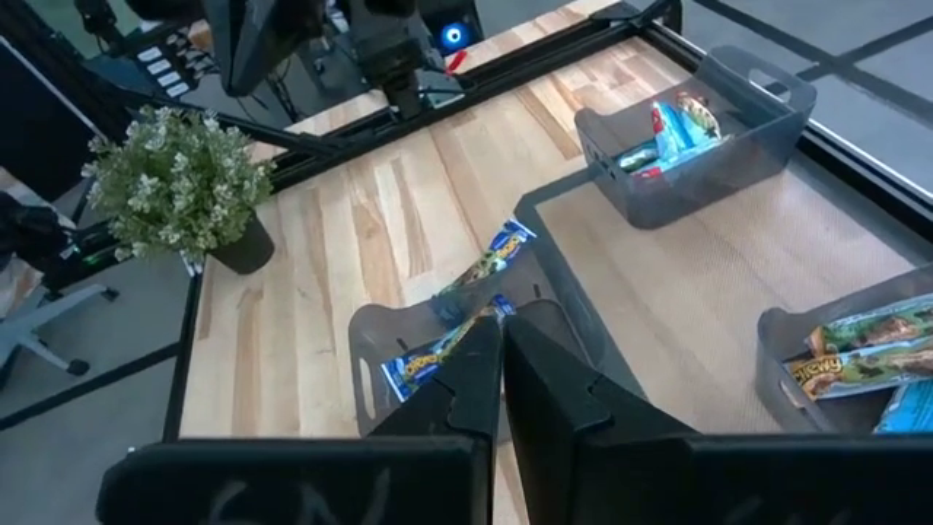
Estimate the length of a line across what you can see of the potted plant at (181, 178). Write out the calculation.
Actual size: about 15.9 cm
Edge pixels: (173, 250), (190, 113)
Apparent size = sqrt((190 - 173)^2 + (250 - 113)^2) = 138 px
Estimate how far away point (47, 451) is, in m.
1.67
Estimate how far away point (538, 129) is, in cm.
64.7
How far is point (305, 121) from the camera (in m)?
0.85
